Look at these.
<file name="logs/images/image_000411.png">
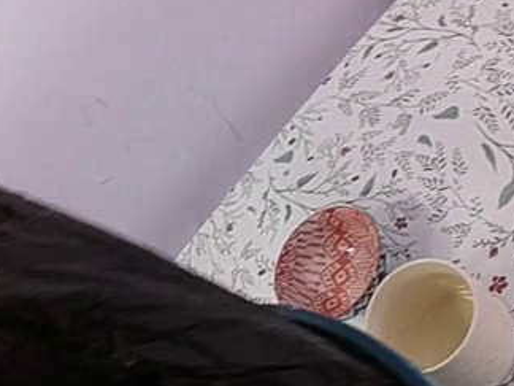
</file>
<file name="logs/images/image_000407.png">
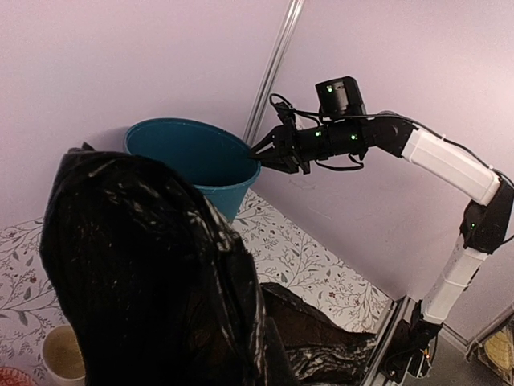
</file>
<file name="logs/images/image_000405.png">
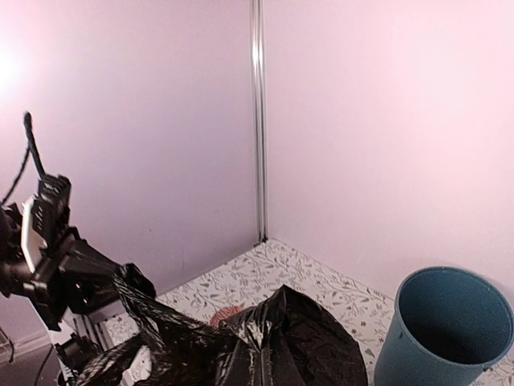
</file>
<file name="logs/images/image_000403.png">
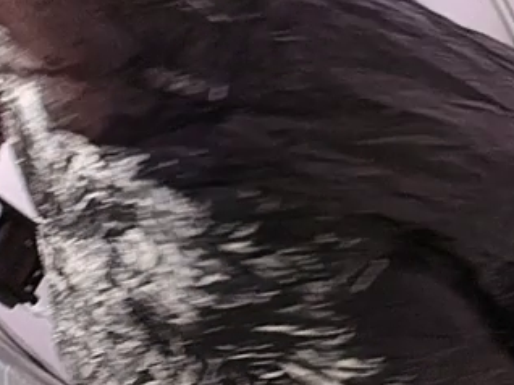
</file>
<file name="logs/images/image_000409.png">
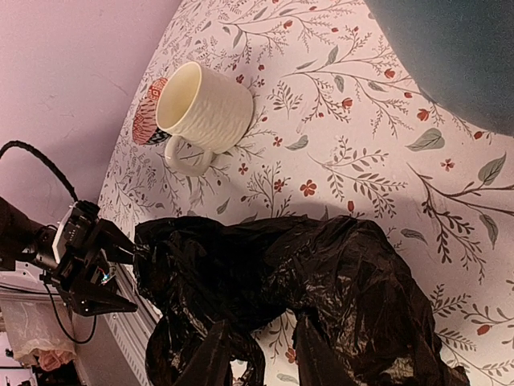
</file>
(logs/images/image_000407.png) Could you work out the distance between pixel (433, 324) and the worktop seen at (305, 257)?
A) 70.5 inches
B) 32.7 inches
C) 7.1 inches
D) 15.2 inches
D
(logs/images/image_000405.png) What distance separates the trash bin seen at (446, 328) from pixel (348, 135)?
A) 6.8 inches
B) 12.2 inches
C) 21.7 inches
C
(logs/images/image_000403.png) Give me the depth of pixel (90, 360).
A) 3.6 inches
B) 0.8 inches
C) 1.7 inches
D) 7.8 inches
D
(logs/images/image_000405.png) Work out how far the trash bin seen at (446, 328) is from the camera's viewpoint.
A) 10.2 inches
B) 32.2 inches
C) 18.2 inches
C
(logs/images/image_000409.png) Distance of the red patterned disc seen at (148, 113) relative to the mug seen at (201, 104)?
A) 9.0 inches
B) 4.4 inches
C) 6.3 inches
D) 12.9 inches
A
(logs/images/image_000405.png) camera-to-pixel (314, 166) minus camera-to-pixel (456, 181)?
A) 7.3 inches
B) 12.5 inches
B
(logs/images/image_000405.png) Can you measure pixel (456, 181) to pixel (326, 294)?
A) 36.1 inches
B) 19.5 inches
B
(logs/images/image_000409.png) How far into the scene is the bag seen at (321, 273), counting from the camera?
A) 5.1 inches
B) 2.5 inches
A
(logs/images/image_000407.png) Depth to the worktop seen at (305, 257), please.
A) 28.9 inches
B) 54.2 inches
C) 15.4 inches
A
